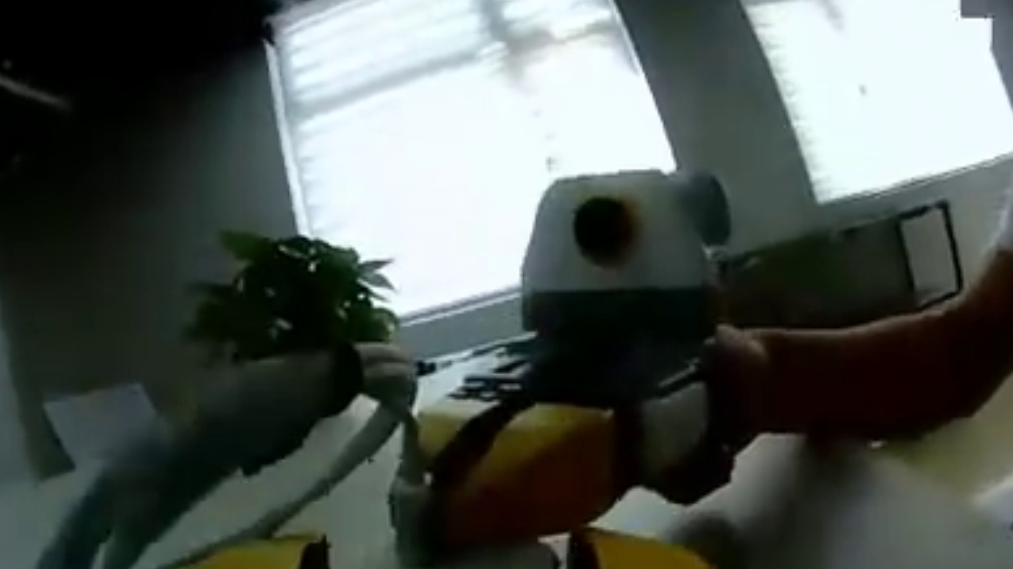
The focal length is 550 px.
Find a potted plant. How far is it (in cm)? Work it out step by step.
Position in the image: (293, 298)
Opposite edges: (199, 293), (389, 308)
Span in pixels = √((389 - 199)² + (308 - 293)²) = 191 px
True span ≈ 35.9 cm
Depth = focal length · true span / span in pixels = 550 · 35.9 / 191 = 103.4 cm
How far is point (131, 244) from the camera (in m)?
2.998
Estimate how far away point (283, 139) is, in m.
2.777
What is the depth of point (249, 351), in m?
0.964
